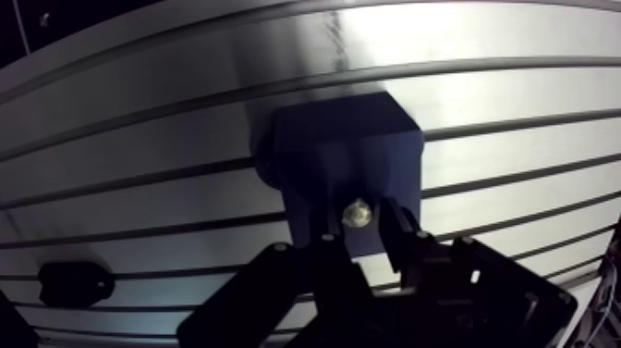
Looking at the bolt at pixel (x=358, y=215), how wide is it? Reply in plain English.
Something like 16mm.
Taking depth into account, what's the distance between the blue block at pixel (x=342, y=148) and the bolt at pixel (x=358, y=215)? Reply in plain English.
Around 35mm.
